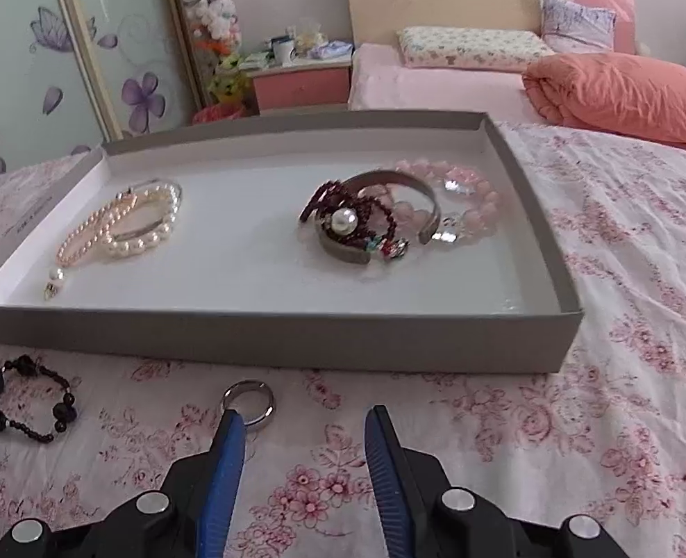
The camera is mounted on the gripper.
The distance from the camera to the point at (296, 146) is 31.9 centimeters.
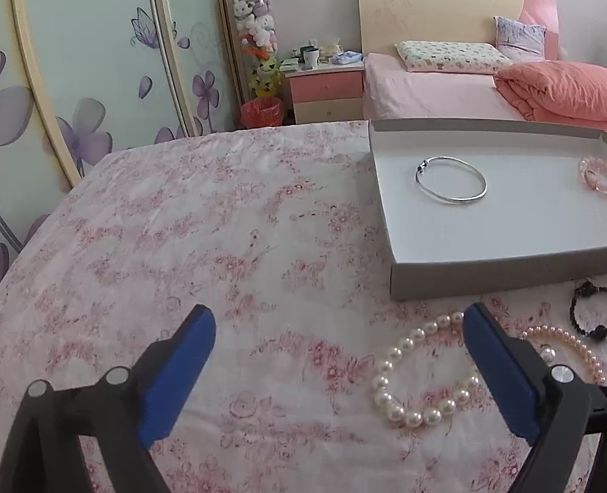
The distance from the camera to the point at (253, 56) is 182.1 centimeters.
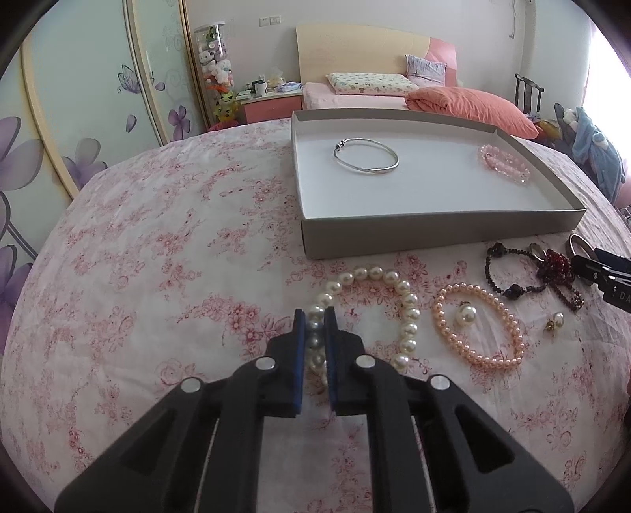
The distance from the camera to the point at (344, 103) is 127.1 centimeters.
